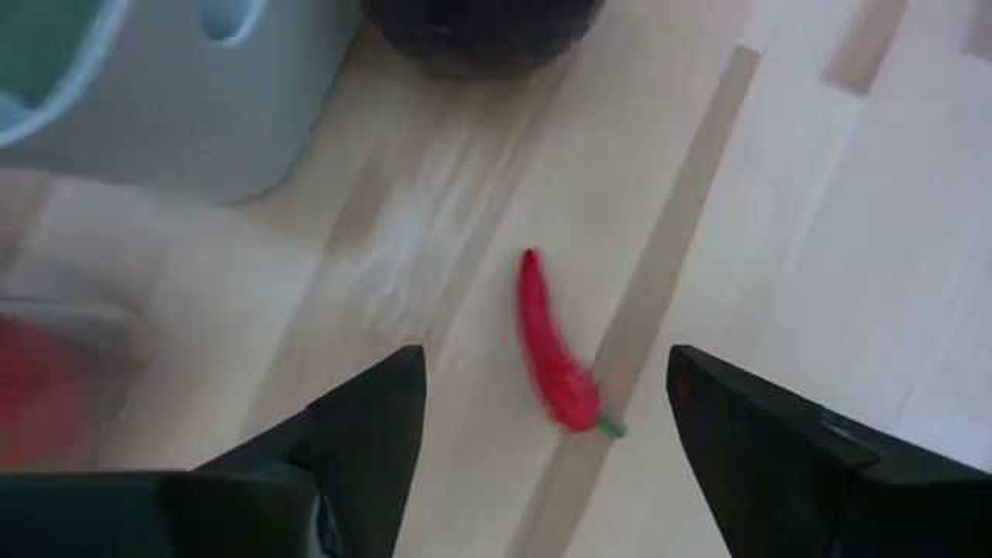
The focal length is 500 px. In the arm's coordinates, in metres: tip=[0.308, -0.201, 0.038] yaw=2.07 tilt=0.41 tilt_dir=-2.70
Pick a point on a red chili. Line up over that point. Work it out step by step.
Red chili: at (554, 349)
Spot straight below the gripper: (533, 357)
Error right in the picture ≈ 0.007 m
Error up in the picture ≈ 0.002 m
Picture right, in the arm's axes = (cos(yaw), sin(yaw)) = (cos(2.07), sin(2.07)) = (-0.479, 0.878)
Picture up, in the arm's axes = (-sin(yaw), cos(yaw)) = (-0.878, -0.479)
Move = error right × picture right + error up × picture up = 0.007 × (-0.479, 0.878) + 0.002 × (-0.878, -0.479) = (-0.005, 0.005) m
Target = tip + move = (0.308, -0.201) + (-0.005, 0.005) = (0.303, -0.196) m
Length of the move = √((-0.005)² + 0.005²) = 0.007 m
Lined up to begin with (within 0.02 m)? 0.007 < 0.02, so yes
